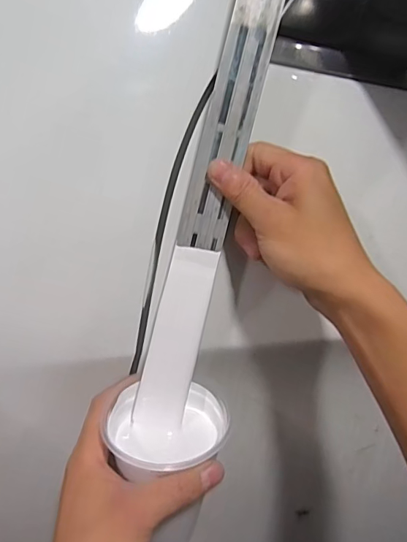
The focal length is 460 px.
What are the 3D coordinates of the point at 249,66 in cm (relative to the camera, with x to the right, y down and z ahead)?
(3.0, -13.5, 29.5)

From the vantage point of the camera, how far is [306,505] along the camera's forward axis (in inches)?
18.99

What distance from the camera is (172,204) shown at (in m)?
0.324

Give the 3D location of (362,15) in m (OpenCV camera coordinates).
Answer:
(0.117, -0.187, 0.327)

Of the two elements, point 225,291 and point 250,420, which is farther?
point 250,420

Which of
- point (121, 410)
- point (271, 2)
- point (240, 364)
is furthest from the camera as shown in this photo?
point (240, 364)

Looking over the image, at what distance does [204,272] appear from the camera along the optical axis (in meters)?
0.316

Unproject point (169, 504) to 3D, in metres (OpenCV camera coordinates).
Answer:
(-0.020, 0.139, 0.279)

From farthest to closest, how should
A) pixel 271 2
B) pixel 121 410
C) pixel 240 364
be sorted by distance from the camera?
pixel 240 364, pixel 121 410, pixel 271 2

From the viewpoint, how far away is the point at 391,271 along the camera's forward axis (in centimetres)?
36.5

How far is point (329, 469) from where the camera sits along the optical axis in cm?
46.3

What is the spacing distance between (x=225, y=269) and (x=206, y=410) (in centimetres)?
10.8

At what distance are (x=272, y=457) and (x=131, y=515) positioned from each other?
0.663ft

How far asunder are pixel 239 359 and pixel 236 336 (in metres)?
0.024

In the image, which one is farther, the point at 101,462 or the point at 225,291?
the point at 225,291

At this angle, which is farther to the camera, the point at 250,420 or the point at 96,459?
the point at 250,420

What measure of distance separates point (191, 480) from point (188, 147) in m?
0.220

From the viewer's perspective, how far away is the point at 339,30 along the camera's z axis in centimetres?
34.0

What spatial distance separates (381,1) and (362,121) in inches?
3.27

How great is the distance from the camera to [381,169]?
35.6 centimetres

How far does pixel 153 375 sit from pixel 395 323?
0.163 metres

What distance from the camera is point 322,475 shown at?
466 mm

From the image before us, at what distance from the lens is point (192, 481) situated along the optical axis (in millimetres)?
288
